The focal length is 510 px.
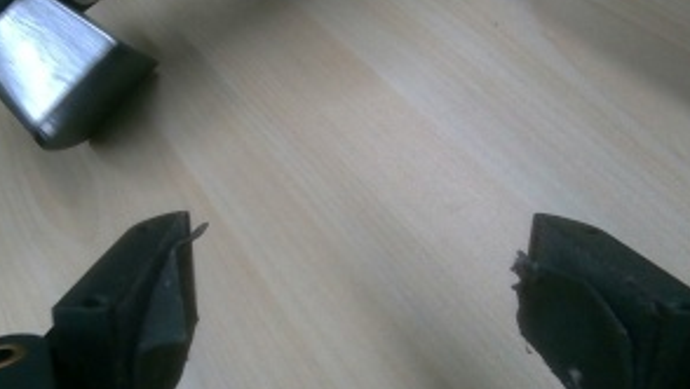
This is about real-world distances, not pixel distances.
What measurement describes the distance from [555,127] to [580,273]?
10.2 cm

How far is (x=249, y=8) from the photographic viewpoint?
0.23m

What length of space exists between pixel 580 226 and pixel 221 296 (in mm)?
123

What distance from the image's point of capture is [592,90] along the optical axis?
0.18 m

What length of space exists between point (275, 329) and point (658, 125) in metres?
0.14

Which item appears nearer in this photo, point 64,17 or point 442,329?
point 442,329

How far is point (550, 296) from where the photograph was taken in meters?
0.09

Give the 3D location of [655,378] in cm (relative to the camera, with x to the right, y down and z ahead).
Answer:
(4.1, 2.4, 6.9)

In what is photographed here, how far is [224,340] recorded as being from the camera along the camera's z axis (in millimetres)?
169

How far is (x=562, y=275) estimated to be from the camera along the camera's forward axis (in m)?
0.09

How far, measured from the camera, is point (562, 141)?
17.1 cm

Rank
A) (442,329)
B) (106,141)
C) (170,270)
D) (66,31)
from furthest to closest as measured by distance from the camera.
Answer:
(106,141) > (66,31) > (442,329) > (170,270)

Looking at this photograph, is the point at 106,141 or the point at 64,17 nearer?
the point at 64,17

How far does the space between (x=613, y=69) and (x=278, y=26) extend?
0.13 metres

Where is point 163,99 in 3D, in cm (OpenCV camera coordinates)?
(-7.9, -4.1, 21.9)

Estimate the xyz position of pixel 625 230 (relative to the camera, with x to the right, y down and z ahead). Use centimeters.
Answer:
(8.3, 1.1, 15.6)

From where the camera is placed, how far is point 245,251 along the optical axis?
0.593 feet

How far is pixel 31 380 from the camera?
0.06 metres

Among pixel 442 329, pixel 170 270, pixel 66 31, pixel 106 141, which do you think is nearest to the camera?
pixel 170 270

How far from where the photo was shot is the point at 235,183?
193 mm

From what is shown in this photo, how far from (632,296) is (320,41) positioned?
0.17 metres

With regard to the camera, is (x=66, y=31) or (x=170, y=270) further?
(x=66, y=31)

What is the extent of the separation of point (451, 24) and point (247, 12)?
9.0cm
